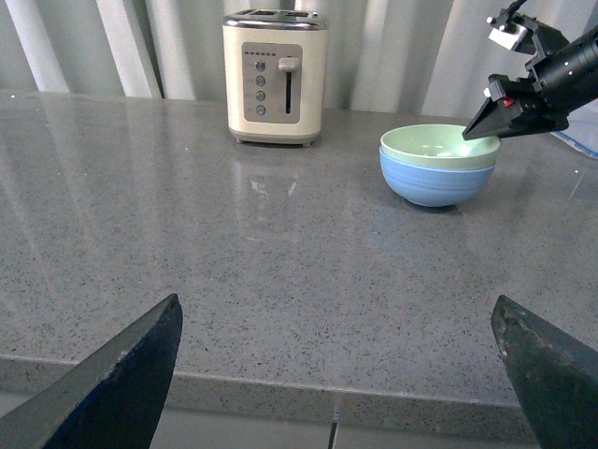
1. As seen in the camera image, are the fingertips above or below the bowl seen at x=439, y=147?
Below.
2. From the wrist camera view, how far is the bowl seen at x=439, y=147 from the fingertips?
42.5 cm.
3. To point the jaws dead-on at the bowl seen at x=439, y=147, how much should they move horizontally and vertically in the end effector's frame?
Right by 17.0 cm, down by 7.5 cm.
